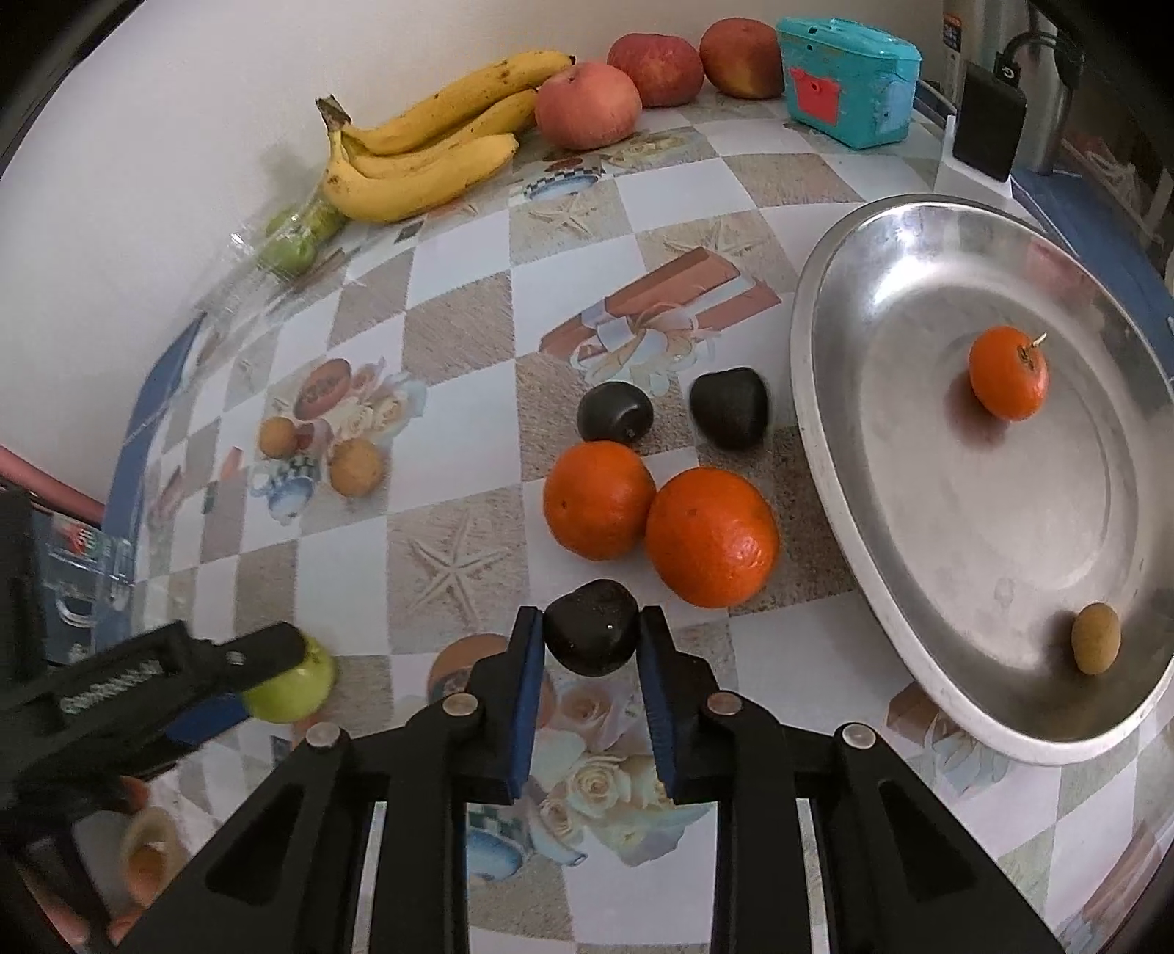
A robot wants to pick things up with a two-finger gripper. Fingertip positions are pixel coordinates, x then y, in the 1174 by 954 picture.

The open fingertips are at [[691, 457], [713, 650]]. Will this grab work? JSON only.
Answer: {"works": true}

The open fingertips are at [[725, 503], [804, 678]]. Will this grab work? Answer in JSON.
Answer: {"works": false, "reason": "finger_hits_object"}

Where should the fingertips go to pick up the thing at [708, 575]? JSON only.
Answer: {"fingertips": [[673, 680], [742, 430]]}

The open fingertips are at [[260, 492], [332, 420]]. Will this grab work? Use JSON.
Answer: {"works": false, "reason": "slips"}

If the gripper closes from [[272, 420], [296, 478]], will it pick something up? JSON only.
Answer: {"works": true}

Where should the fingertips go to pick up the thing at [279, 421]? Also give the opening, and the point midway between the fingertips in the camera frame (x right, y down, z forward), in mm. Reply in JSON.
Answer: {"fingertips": [[259, 489], [316, 393]], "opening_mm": 69, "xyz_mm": [-179, -37, 224]}

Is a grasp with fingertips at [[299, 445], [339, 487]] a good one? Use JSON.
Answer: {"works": false, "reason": "finger_hits_object"}

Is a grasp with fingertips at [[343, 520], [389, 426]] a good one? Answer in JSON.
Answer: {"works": true}

